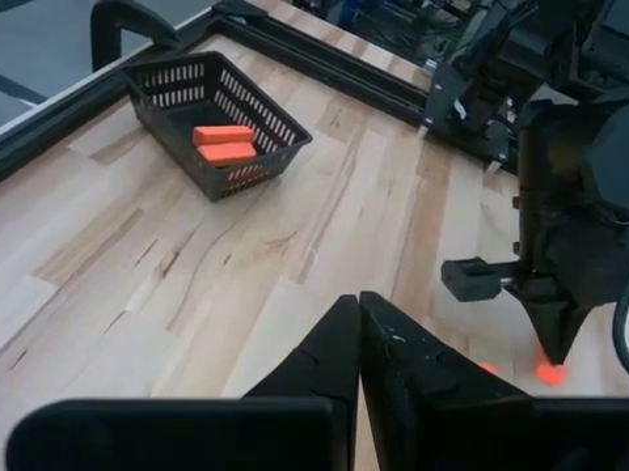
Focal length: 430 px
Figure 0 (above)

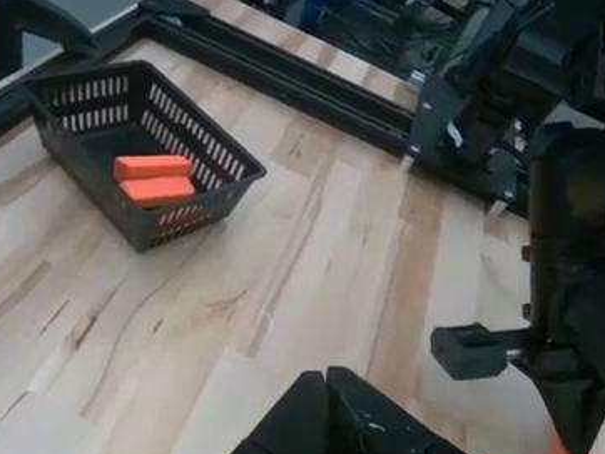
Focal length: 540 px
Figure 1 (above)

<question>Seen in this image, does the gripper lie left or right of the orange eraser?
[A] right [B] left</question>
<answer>[A] right</answer>
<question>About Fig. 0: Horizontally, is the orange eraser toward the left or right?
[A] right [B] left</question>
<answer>[B] left</answer>
